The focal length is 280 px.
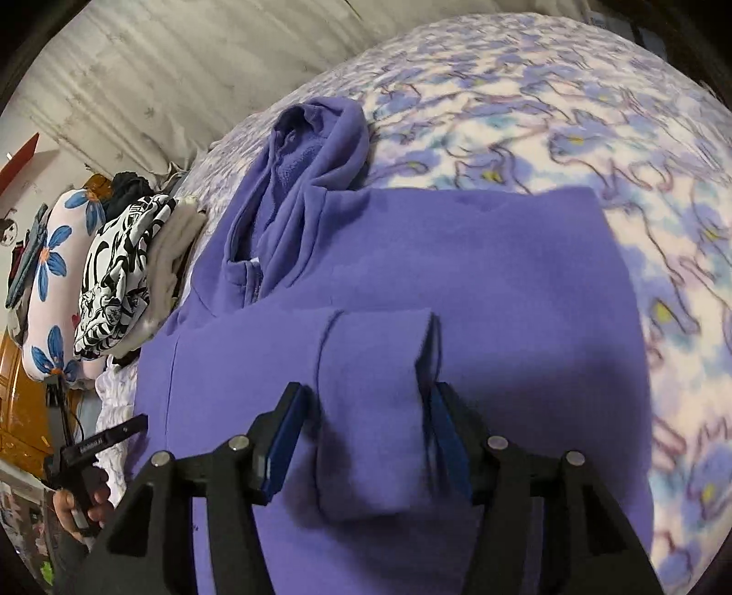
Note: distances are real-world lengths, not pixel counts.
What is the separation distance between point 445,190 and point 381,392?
0.14 meters

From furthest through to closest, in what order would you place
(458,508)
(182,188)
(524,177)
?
(182,188), (524,177), (458,508)

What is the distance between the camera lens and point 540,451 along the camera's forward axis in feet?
0.28

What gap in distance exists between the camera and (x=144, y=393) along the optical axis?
257 millimetres

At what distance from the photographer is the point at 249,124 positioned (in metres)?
0.77

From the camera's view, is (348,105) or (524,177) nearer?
(524,177)

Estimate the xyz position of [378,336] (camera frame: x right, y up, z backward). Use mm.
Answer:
(5, -10, -131)

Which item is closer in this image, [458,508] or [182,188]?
[458,508]

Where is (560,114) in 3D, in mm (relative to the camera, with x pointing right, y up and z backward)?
(180, 186, -161)

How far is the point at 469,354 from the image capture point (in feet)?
0.39

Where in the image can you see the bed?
(595, 115)

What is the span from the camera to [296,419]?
0.328 feet

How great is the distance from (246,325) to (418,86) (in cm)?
37.5

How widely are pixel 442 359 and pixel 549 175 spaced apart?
0.15m

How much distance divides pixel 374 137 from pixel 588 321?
281 millimetres

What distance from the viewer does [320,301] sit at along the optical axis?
16.7 centimetres

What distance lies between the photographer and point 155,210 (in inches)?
12.87

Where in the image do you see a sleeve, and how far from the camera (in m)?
(371, 366), 0.125 m

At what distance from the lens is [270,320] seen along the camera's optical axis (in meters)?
0.17
